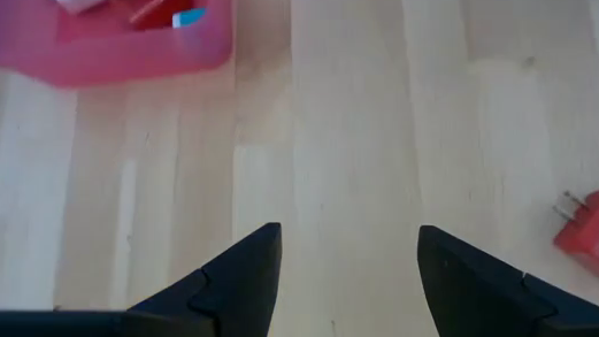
Q1. Estimate the distance between the camera and the spot at column 173, row 140.
A1. approx. 30.6 cm

Q2. Which one is more in the foreground, the spot at column 94, row 224 or the spot at column 227, row 260?
A2. the spot at column 227, row 260

Q3. Quick check: how far is the spot at column 562, row 198 from the spot at column 227, row 260?
A3. approx. 26.1 cm

Q4. Can you tell me whether the spot at column 181, row 21 or the spot at column 562, row 198 is closer to the camera?
A4. the spot at column 562, row 198

Q5. What's the depth of the spot at column 322, row 24 in this frame?
A5. approx. 31.1 cm

Q6. Are the camera and the spot at column 82, row 55 separated by more than 50 cm? Return a boolean.
A6. false

Q7. So how far is the spot at column 181, row 21 from the spot at column 94, row 224?
A7. approx. 17.5 cm

Q8. How long would a straight line from the spot at column 82, row 55 to the spot at column 322, row 24 be?
A8. approx. 18.5 cm

